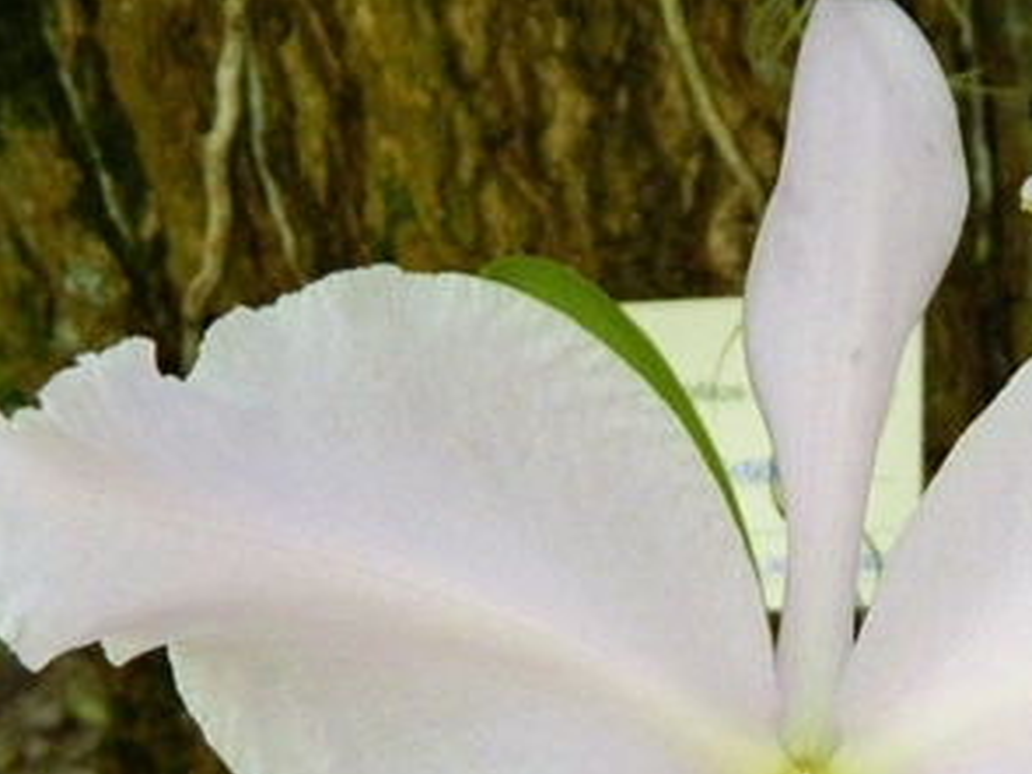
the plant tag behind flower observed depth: 39.0 centimeters
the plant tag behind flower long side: 4.3 centimeters
